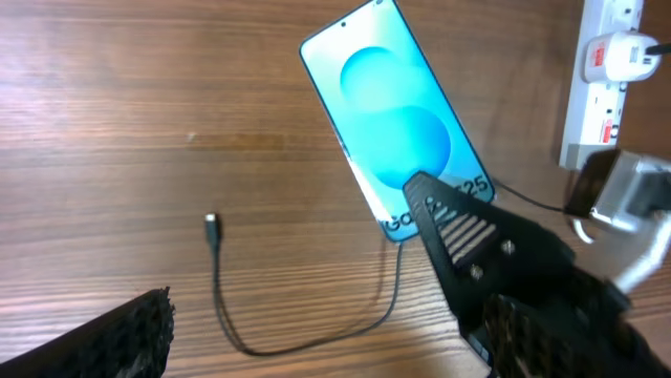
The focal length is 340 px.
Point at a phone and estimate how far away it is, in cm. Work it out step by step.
Location: (394, 121)
Edge pixels: (341, 147), (443, 93)
Apparent size = sqrt((443 - 341)^2 + (147 - 93)^2) = 115 px
Physical size: about 6.8 cm
Depth = focal length * physical size / apparent size = 340 * 6.8 / 115 = 20.1 cm
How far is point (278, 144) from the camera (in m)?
0.33
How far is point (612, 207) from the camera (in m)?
0.17
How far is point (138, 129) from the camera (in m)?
0.30
